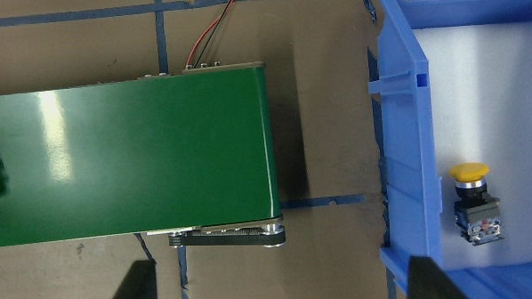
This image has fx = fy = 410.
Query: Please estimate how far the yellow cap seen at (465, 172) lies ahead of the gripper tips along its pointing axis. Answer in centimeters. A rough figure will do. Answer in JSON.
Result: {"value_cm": 25}
